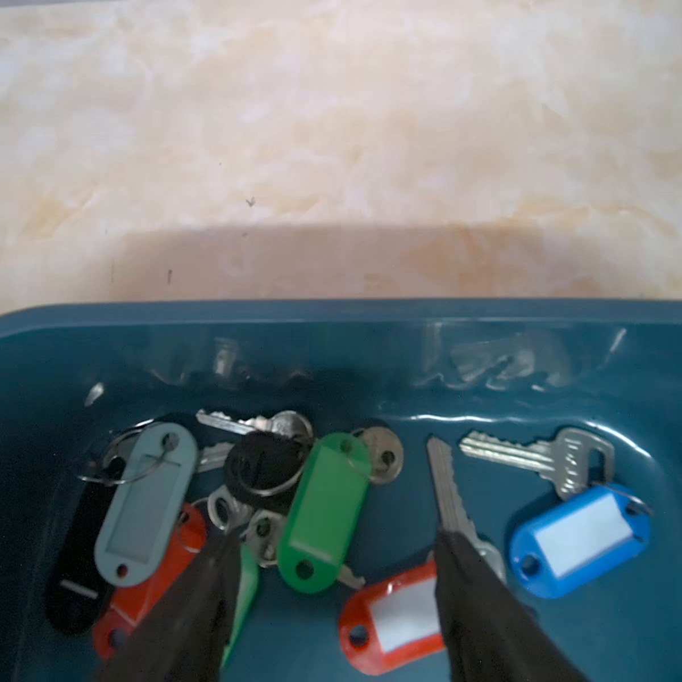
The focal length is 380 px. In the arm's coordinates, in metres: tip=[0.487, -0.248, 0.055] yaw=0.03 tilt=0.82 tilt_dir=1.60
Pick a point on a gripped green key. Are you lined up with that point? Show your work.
Gripped green key: at (329, 498)
Going straight down, the gripper lands at: (333, 536)
Error right in the image ≈ -0.002 m
Error up in the image ≈ 0.011 m
Image right, in the arm's axes = (cos(yaw), sin(yaw)) = (cos(0.03), sin(0.03)) = (1.000, 0.030)
Image up, in the arm's axes = (-sin(yaw), cos(yaw)) = (-0.030, 1.000)
Move = error right × image right + error up × image up = -0.002 × (1.000, 0.030) + 0.011 × (-0.030, 1.000) = (-0.002, 0.011) m
Goal = tip + move = (0.487, -0.248) + (-0.002, 0.011) = (0.485, -0.237) m
Distance to move = √((-0.002)² + 0.011²) = 0.011 m
Lined up (within 0.02 m)? 0.011 < 0.02, so yes
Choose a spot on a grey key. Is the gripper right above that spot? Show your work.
Grey key: at (556, 458)
Going straight down, the gripper lands at: (333, 536)
Error right in the image ≈ 0.080 m
Error up in the image ≈ 0.023 m
Image right, in the arm's axes = (cos(yaw), sin(yaw)) = (cos(0.03), sin(0.03)) = (1.000, 0.030)
Image up, in the arm's axes = (-sin(yaw), cos(yaw)) = (-0.030, 1.000)
Move = error right × image right + error up × image up = 0.080 × (1.000, 0.030) + 0.023 × (-0.030, 1.000) = (0.079, 0.025) m
Goal = tip + move = (0.487, -0.248) + (0.079, 0.025) = (0.566, -0.223) m
Distance to move = √(0.079² + 0.025²) = 0.083 m
Lined up (within 0.02 m)? 0.083 ≥ 0.02, so no
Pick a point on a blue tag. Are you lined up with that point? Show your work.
Blue tag: at (590, 533)
Going straight down, the gripper lands at: (333, 536)
Error right in the image ≈ 0.085 m
Error up in the image ≈ -0.001 m
Image right, in the arm's axes = (cos(yaw), sin(yaw)) = (cos(0.03), sin(0.03)) = (1.000, 0.030)
Image up, in the arm's axes = (-sin(yaw), cos(yaw)) = (-0.030, 1.000)
Move = error right × image right + error up × image up = 0.085 × (1.000, 0.030) + (-0.001) × (-0.030, 1.000) = (0.085, 0.002) m
Goal = tip + move = (0.487, -0.248) + (0.085, 0.002) = (0.572, -0.246) m
Distance to move = √(0.085² + 0.002²) = 0.085 m
Lined up (within 0.02 m)? 0.085 ≥ 0.02, so no
